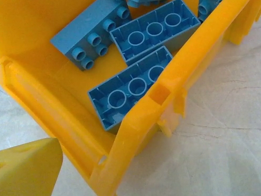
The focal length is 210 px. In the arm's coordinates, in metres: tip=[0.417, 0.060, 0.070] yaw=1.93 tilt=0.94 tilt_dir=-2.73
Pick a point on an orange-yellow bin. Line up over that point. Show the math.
Orange-yellow bin: pixel (43, 0)
Where the gripper would land: (171, 158)
Gap right in the image ~ -0.078 m
Gap up in the image ~ 0.092 m
Image right, in the arm's axes = (cos(yaw), sin(yaw)) = (cos(1.93), sin(1.93)) = (-0.352, 0.936)
Image up, in the arm's axes = (-sin(yaw), cos(yaw)) = (-0.936, -0.352)
Move = gap right * image right + gap up * image up = -0.078 * (-0.352, 0.936) + 0.092 * (-0.936, -0.352) = (-0.059, -0.105) m
Target = tip + move = (0.417, 0.060) + (-0.059, -0.105) = (0.358, -0.045) m
Distance to move = sqrt((-0.059)**2 + (-0.105)**2) = 0.120 m
Lined up already (within 0.02 m)? 0.120 >= 0.02, so no
